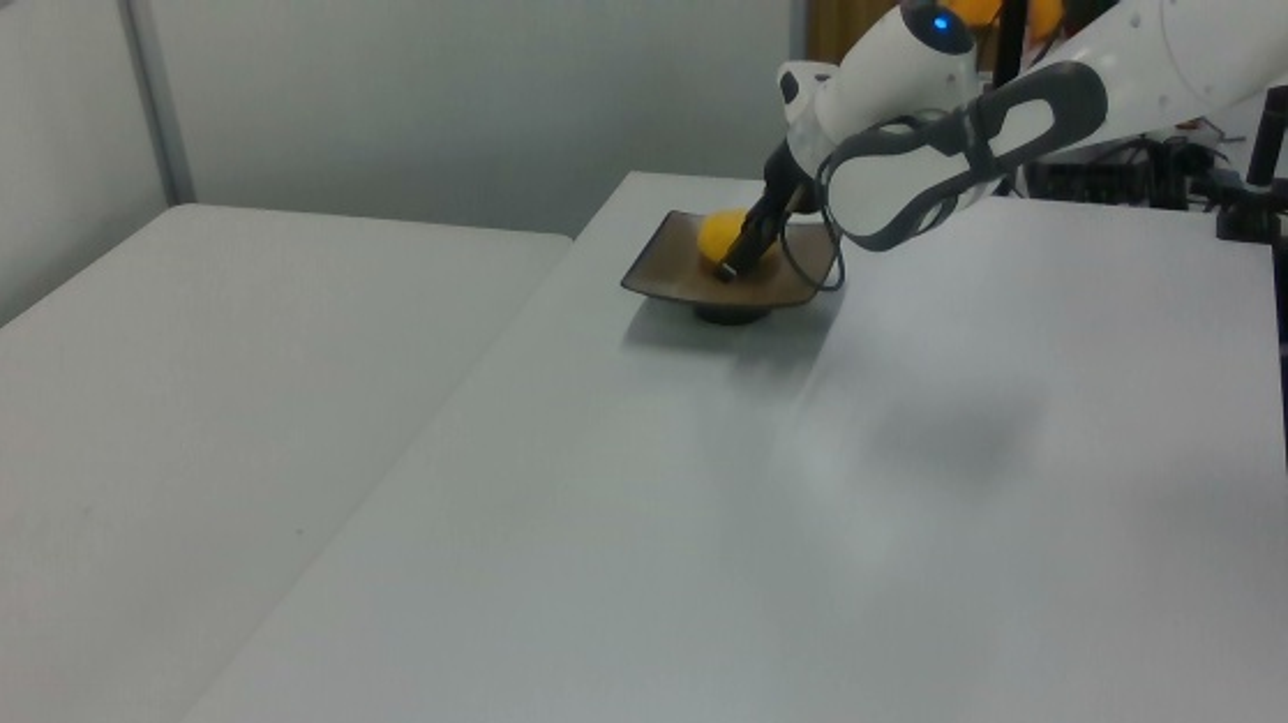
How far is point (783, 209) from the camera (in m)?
1.39
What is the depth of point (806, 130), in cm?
131.9
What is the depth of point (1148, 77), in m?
1.04
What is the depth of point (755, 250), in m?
1.41
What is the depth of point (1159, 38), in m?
1.02
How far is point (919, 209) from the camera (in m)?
1.18
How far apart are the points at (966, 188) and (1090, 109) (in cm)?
11.6
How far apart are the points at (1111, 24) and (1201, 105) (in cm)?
9.0
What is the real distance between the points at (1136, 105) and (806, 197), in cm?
36.9
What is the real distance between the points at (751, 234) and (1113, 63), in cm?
41.3
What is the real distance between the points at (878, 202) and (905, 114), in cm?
12.1
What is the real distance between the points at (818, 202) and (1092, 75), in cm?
35.7
